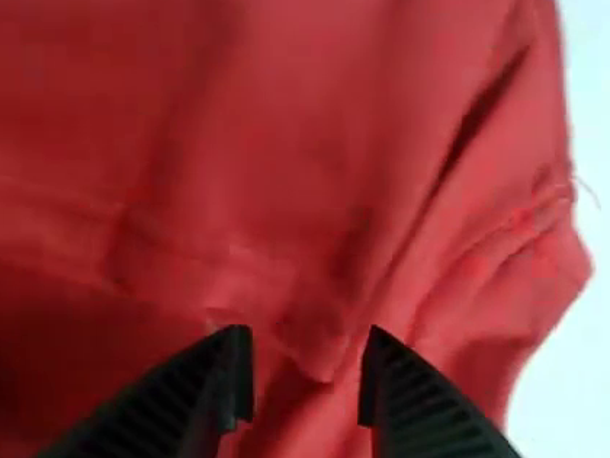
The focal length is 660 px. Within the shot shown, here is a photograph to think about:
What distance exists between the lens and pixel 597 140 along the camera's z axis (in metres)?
0.151

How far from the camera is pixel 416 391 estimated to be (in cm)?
11.0

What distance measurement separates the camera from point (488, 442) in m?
0.097

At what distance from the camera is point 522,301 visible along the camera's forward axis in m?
0.152

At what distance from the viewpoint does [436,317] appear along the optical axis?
0.151 meters

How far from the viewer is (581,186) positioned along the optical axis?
0.154 metres

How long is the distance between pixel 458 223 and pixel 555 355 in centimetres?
4.3

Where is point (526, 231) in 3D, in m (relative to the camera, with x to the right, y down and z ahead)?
(0.048, 0.001, 0.148)

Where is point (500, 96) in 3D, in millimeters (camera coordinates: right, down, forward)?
(41, -28, 144)

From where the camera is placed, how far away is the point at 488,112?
14.4 cm

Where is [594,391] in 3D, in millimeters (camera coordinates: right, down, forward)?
(70, 39, 163)

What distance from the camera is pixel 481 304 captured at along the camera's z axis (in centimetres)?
15.1

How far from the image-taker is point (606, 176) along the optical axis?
0.503 ft

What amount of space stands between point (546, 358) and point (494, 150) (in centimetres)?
5.3
